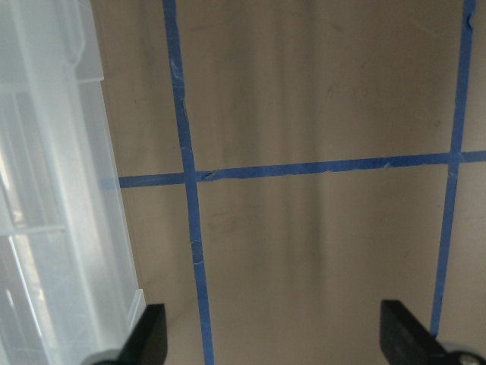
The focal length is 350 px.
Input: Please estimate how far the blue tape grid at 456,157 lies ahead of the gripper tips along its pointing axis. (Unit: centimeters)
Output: 16.5cm
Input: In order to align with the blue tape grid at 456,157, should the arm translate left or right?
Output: Right
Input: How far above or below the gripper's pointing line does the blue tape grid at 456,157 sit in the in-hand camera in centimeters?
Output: Up 6.2cm
